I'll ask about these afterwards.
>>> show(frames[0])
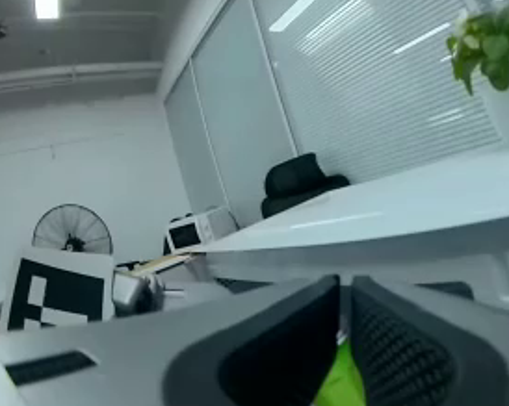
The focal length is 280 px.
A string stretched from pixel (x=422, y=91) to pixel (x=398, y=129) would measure 182mm.
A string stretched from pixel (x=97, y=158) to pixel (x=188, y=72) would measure 1470mm.
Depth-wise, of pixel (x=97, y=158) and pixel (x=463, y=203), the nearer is pixel (x=463, y=203).
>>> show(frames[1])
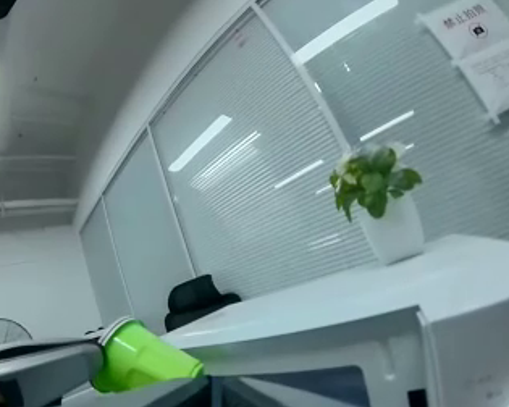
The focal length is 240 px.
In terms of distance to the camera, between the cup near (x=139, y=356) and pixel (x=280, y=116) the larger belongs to pixel (x=280, y=116).
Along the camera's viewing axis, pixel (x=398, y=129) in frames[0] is 956mm out.
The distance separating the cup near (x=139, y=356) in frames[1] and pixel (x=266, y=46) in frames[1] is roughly 1450mm.
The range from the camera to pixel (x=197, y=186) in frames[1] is 1467mm.
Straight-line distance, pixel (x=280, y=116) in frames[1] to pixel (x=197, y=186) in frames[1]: 629mm.
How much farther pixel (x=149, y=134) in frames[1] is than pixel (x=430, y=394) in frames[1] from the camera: 1662mm.
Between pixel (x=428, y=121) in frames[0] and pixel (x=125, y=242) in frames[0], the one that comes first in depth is pixel (x=428, y=121) in frames[0].
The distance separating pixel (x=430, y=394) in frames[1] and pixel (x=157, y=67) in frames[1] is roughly 2182mm.
